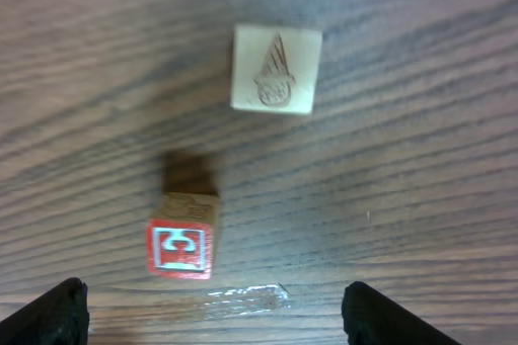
Q1. If the picture were rotated 90 degrees to the right, would the red-marked block seen at <181, 225> sit above or below the white cube seen at <277, 58>?
A1. Above.

Q2. Which has fewer pixel columns between it and the image's left edge: the white cube seen at <277, 58> or the red-marked block seen at <181, 225>?
A2. The red-marked block.

Q3. Suppose the image is mirrored top-to-bottom; is the red-marked block seen at <181, 225> then positioned lower in it than the white cube seen at <277, 58>?
A3. No.

